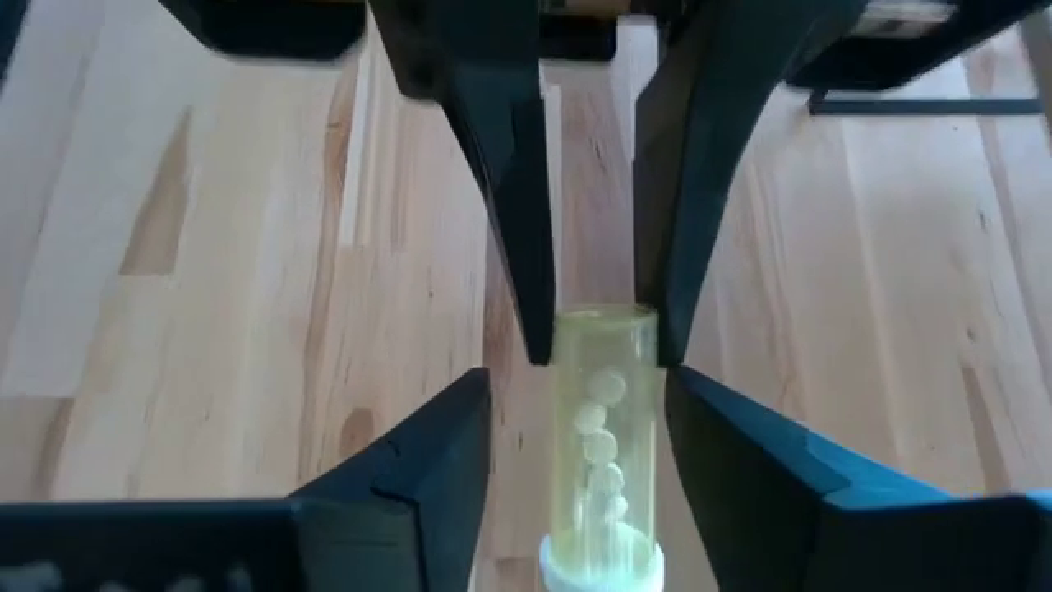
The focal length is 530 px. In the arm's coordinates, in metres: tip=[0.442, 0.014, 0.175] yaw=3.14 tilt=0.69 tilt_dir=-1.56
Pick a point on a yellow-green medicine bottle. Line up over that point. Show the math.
Yellow-green medicine bottle: pixel (600, 550)
Where the gripper would land: (588, 386)
Offset right in the picture: about 0.002 m
Offset up in the picture: about -0.031 m
Picture right, in the arm's axes = (cos(yaw), sin(yaw)) = (cos(3.14), sin(3.14)) = (-1.000, 0.002)
Picture up, in the arm's axes = (-sin(yaw), cos(yaw)) = (-0.002, -1.000)
Move = offset right * picture right + offset up * picture up = 0.002 * (-1.000, 0.002) + (-0.031) * (-0.002, -1.000) = (-0.002, 0.031) m
New position = tip + move = (0.442, 0.014) + (-0.002, 0.031) = (0.440, 0.045) m
Length of the move = sqrt((-0.002)^2 + 0.031^2) = 0.031 m
Lined up to begin with (within 0.02 m)? 0.031 >= 0.02, so no
